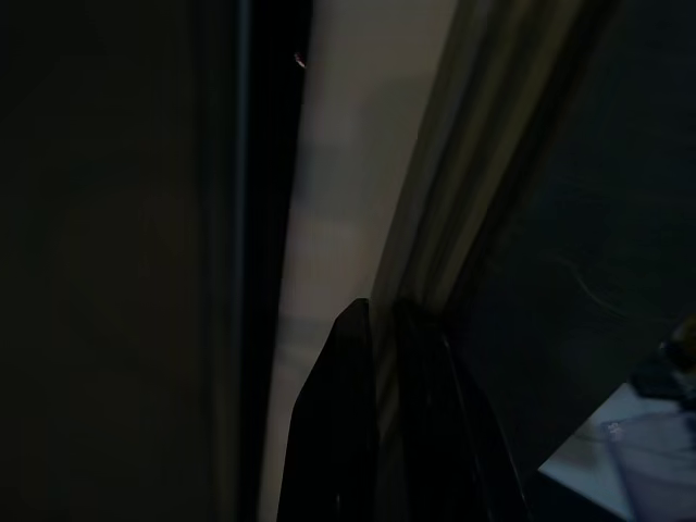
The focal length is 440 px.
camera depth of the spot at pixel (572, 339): 103 mm.
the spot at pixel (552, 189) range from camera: 84 mm.
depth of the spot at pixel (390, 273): 113 mm.
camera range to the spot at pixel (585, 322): 101 mm.
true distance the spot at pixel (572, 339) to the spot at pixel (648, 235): 29 mm.
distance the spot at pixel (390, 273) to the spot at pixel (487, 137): 42 mm.
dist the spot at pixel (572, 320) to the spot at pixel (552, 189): 35 mm.
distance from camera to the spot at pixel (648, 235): 90 mm.
